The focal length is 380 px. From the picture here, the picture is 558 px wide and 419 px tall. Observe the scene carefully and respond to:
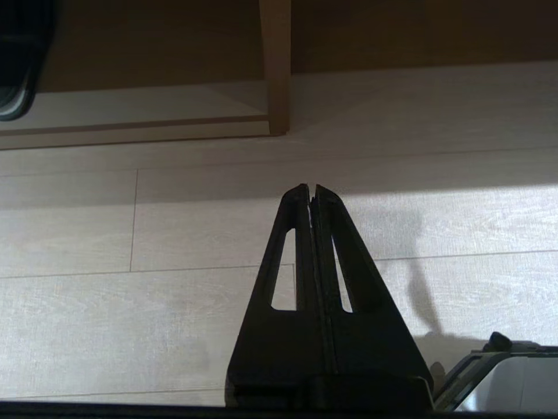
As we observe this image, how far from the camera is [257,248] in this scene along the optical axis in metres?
0.67

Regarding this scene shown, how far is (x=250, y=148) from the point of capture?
0.73m

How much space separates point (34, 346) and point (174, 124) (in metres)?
0.45

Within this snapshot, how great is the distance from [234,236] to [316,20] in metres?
0.49

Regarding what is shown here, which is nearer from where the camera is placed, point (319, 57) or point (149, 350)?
point (149, 350)

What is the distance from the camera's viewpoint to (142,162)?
2.379 feet

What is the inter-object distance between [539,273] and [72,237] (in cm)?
82.9

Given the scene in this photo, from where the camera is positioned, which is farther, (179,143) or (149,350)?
(179,143)

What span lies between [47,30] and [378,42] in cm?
65.1

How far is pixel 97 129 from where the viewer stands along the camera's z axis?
677 mm

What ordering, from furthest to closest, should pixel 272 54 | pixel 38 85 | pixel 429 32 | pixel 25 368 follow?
pixel 429 32 → pixel 38 85 → pixel 25 368 → pixel 272 54

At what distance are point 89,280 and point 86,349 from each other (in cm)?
11.6

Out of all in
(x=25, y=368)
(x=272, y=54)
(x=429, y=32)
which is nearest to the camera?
(x=272, y=54)

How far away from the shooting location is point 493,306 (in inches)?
24.91

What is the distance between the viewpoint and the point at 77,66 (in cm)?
70.4

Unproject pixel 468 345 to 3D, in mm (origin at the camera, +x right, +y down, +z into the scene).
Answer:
(311, 224, 615)

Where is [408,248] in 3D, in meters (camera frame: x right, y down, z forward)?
(0.228, 0.069, 0.665)

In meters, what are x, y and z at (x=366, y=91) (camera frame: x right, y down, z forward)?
(0.175, -0.236, 0.756)

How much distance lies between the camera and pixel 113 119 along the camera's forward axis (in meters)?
0.67

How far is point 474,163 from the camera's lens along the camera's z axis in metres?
0.71

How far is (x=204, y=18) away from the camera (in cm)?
72.4

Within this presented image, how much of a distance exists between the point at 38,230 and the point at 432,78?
0.82 meters

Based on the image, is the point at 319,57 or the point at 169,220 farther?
the point at 319,57
